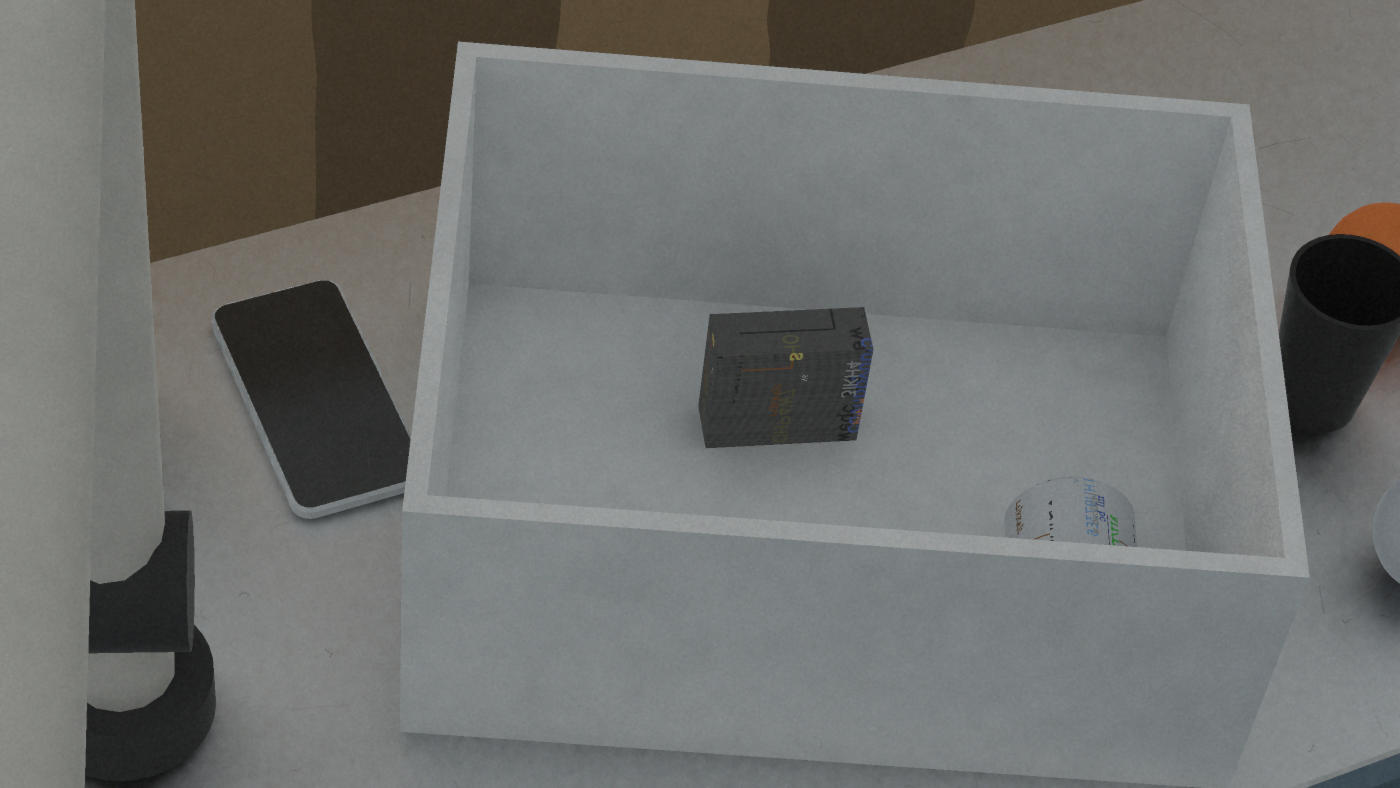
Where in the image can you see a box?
[784, 377]

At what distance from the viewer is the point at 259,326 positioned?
1.599 metres

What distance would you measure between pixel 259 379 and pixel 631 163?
223 mm

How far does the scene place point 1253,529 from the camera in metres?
1.411

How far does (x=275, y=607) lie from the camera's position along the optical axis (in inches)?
58.75

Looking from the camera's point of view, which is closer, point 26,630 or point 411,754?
point 26,630

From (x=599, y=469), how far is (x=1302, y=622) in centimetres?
36.6

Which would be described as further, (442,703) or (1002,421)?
(1002,421)

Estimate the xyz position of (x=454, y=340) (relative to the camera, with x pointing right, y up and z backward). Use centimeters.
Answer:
(-12.1, 2.6, -150.2)

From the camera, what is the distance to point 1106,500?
1.494 metres

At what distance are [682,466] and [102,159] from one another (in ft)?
1.473

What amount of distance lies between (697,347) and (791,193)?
10.3 cm

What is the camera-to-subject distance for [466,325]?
5.310 ft

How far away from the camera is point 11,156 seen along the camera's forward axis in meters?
0.923

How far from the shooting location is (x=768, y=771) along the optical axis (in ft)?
4.767

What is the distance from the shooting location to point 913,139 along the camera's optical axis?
1.546 meters

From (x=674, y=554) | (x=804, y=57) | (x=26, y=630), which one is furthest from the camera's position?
(x=804, y=57)

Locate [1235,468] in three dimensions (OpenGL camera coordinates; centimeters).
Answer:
(25.7, -3.6, -145.8)
